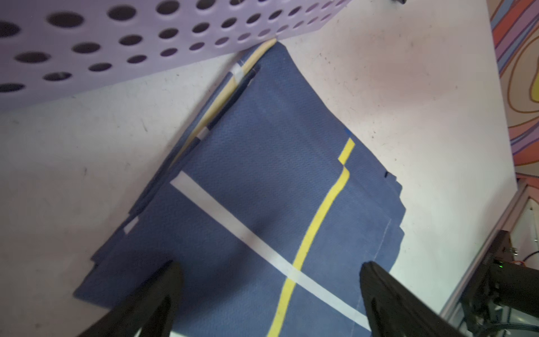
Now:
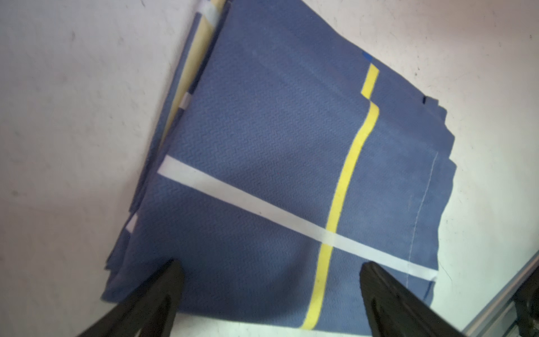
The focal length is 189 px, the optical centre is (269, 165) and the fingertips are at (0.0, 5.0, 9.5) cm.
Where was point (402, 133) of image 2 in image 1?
[366, 196]
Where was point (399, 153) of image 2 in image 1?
[362, 212]
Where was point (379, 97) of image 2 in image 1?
[352, 164]
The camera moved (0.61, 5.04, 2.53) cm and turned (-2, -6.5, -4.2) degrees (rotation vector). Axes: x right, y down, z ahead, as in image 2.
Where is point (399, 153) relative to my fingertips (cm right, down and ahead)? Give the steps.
Same point in image 1: (362, 212)
Lens distortion: small
Without the rotation = (362, 212) rotated by (2, 6.5, 4.2) degrees = (386, 216)
Shift in y = 216 − 153 = 63 px
Pixels from centre = 216 − 165 = 51 px
Depth = (focal length × move down − pixels from centre × move ahead) / shift = (189 × 5.04 − 51 × 2.53) / 63 = (952.56 − 129.03) / 63 = 823.53 / 63 = 13.1 cm
Right of the camera = (x − centre x) × depth / focal length = (399 − 269) × 13.1 / 189 = 9.0 cm
Down from the camera = (y − centre y) × depth / focal length = (153 − 165) × 13.1 / 189 = -0.8 cm
From the fingertips = (right, down, depth) − fingertips = (9.0, -0.8, 13.1) − (0.0, 5.0, 9.5) = (9.0, -5.8, 3.6) cm
Between the fingers? no
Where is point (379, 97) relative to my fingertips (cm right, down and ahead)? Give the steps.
Same point in image 1: (352, 164)
Lens distortion: small
Without the rotation = (352, 164) rotated by (2, 6.5, 4.2) degrees = (379, 164)
Shift in y = 164 − 97 = 67 px
Pixels from centre = 164 − 165 = -1 px
Depth = (focal length × move down − pixels from centre × move ahead) / shift = (189 × 5.04 − (-1) × 2.53) / 67 = (952.56 − (-2.53)) / 67 = 955.09 / 67 = 14.3 cm
Right of the camera ≈ 8.3 cm
Down from the camera ≈ -4.9 cm
From the fingertips = (right, down, depth) − fingertips = (8.3, -4.9, 14.3) − (0.0, 5.0, 9.5) = (8.3, -9.9, 4.8) cm
Between the fingers? no
